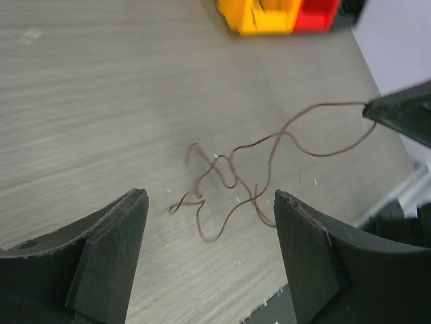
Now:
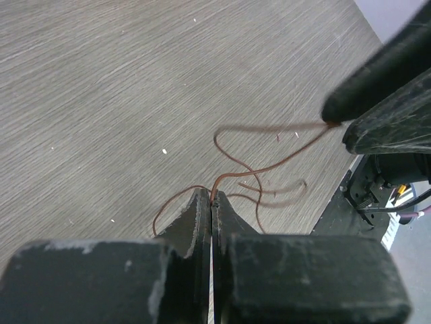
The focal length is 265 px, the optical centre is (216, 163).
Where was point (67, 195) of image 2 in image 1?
[146, 160]
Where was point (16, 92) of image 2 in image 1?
[137, 84]
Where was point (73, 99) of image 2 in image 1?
[168, 100]
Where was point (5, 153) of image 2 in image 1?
[118, 119]
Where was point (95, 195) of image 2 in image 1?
[163, 168]
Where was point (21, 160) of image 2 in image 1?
[126, 127]
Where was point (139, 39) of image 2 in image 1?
[220, 77]
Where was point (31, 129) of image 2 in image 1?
[138, 110]
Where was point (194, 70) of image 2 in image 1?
[251, 109]
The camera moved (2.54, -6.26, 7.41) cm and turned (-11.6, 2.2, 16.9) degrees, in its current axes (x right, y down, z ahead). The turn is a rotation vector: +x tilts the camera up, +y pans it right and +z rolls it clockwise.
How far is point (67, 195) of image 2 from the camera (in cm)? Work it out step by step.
Same point in image 1: (146, 160)
Lens distortion: small
With the camera's turn undone = (146, 160) rotated by (11.6, -2.2, -16.9) degrees = (128, 129)
Disparity in y = 129 - 195 = -66 px
Pixels from centre = 129 - 163 = -34 px
Depth = (focal length * move down - pixels from centre * move ahead) / disparity = (265 * (-6.26) - (-34) * 7.41) / (-66) = (-1658.9 - (-251.94)) / (-66) = -1406.96 / (-66) = 21.3 cm
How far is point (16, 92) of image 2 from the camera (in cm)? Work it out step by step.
Same point in image 1: (137, 84)
Lens distortion: small
With the camera's turn undone = (137, 84) rotated by (11.6, -2.2, -16.9) degrees = (90, 52)
Disparity in x = 90 - 16 = 74 px
Pixels from centre = 90 - 216 = -126 px
Depth = (focal length * move right - pixels from centre * move ahead) / disparity = (265 * 2.54 - (-126) * 7.41) / 74 = (673.1 - (-933.66)) / 74 = 1606.76 / 74 = 21.7 cm
